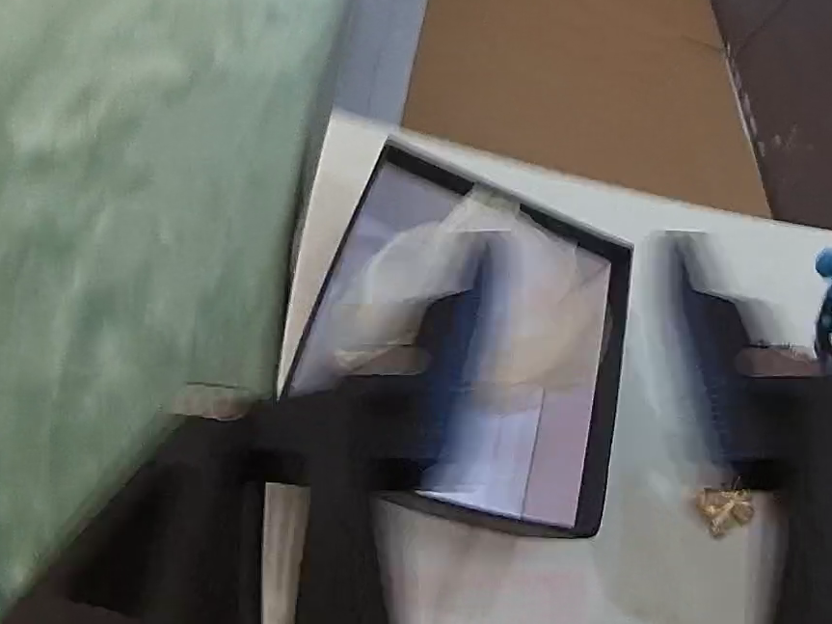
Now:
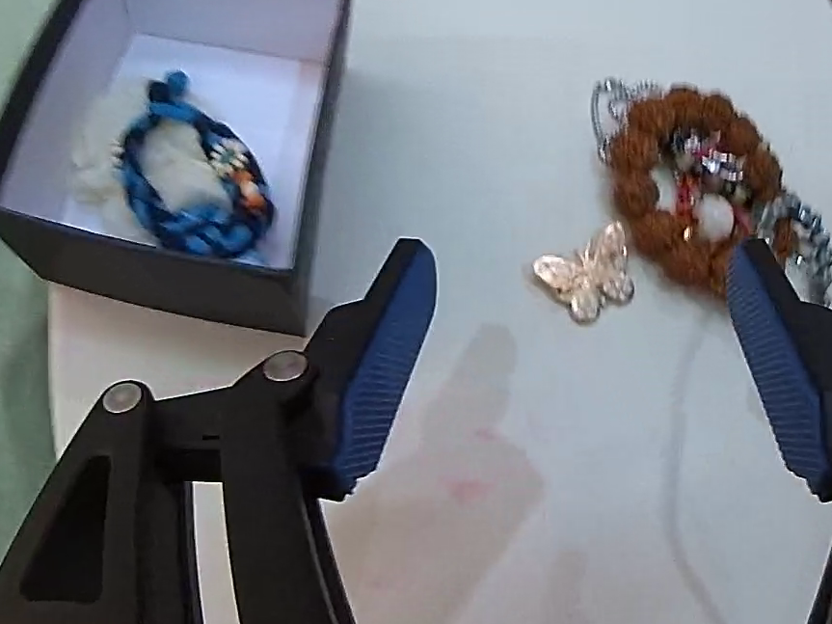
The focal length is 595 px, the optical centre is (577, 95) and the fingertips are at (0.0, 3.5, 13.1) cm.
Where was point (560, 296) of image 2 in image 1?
[708, 515]
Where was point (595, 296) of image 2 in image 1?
[729, 517]
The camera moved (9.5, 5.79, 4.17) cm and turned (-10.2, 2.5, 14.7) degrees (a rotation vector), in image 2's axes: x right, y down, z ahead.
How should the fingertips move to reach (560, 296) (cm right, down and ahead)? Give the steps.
Match in image 1: (708, 515)
Lens distortion: too large to triangulate
Depth by eye ≈ 20.6 cm
Right of the camera ≈ -0.6 cm
Down from the camera ≈ 7.2 cm
From the fingertips = (right, down, depth) - fingertips = (-0.6, 7.2, 20.6) - (0.0, 3.5, 13.1) = (-0.6, 3.7, 7.5) cm
Would closing now pinch that exact spot? no
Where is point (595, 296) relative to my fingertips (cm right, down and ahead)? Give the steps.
Match in image 1: (729, 517)
Lens distortion: too large to triangulate
Depth by eye ≈ 21.0 cm
Right of the camera ≈ 0.7 cm
Down from the camera ≈ 7.4 cm
From the fingertips = (right, down, depth) - fingertips = (0.7, 7.4, 21.0) - (0.0, 3.5, 13.1) = (0.7, 3.9, 7.9) cm
Would closing now pinch that exact spot? no
